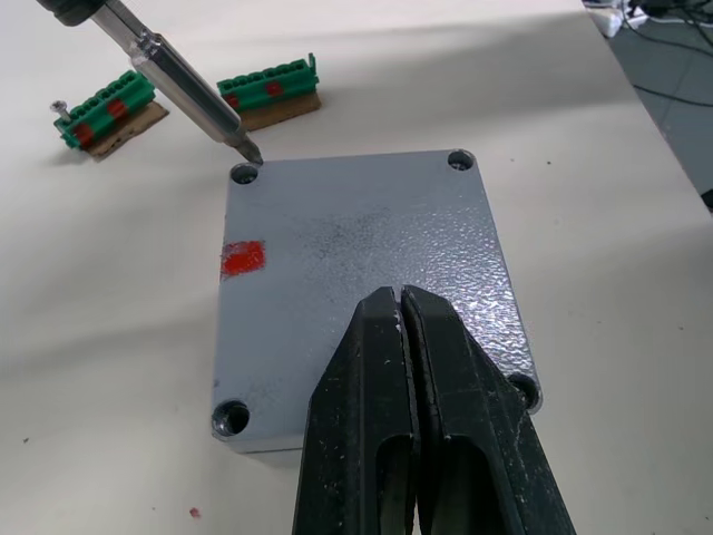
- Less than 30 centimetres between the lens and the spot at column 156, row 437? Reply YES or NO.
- YES
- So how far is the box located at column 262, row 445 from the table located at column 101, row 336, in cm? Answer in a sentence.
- Going straight from the box located at column 262, row 445 to the table located at column 101, row 336 covers 9.0 centimetres.
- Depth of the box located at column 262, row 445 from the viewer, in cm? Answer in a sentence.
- From where the picture was taken, the box located at column 262, row 445 is about 8.8 centimetres away.
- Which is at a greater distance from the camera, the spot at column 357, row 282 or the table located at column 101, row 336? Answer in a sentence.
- Ranking the spot at column 357, row 282 and the table located at column 101, row 336 by depth, the farther comes out as the table located at column 101, row 336.
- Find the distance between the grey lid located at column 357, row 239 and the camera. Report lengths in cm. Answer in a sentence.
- The grey lid located at column 357, row 239 is at a depth of 10.9 centimetres.
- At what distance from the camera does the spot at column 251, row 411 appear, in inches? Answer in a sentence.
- The camera is separated from the spot at column 251, row 411 by 3.4 inches.
